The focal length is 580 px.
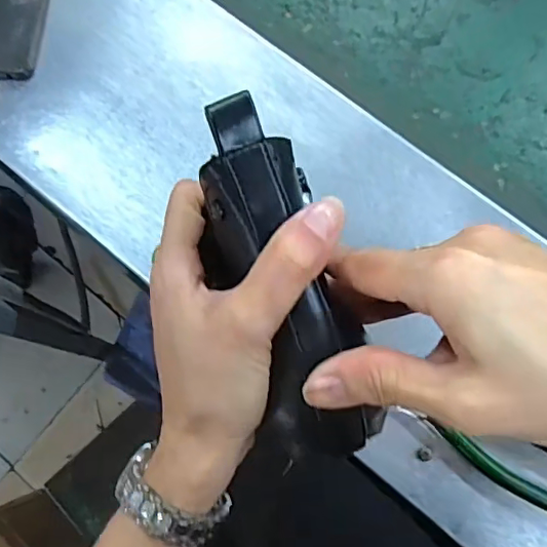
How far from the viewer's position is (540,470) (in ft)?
1.488

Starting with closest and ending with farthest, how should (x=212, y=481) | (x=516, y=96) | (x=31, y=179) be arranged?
(x=212, y=481)
(x=31, y=179)
(x=516, y=96)

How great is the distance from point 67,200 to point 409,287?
0.369m

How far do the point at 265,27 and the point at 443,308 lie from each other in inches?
16.76

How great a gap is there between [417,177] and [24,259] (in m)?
0.989

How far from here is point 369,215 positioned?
0.497m

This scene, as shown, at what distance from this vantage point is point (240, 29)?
1.717 ft

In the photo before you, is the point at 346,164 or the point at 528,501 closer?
the point at 528,501

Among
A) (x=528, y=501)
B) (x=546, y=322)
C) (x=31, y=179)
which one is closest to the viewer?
(x=546, y=322)

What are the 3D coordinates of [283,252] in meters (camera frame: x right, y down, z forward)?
(0.003, -0.007, 0.218)

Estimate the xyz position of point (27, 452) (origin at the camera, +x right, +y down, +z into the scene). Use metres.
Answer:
(-0.540, 0.392, 1.198)

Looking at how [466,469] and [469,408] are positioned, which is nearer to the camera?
[469,408]

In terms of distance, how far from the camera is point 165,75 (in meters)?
0.520

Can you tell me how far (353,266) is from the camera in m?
0.233

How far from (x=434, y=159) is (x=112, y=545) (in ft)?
1.333

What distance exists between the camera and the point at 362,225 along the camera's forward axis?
1.625 ft

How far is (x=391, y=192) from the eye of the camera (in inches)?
19.75

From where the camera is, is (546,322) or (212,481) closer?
(546,322)

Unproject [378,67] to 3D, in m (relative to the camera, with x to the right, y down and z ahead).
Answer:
(0.092, -0.184, 0.550)

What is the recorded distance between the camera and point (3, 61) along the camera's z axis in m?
0.517

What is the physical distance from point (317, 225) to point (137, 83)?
0.360 m

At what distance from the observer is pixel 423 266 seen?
0.206 meters

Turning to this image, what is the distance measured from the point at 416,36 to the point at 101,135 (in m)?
0.299
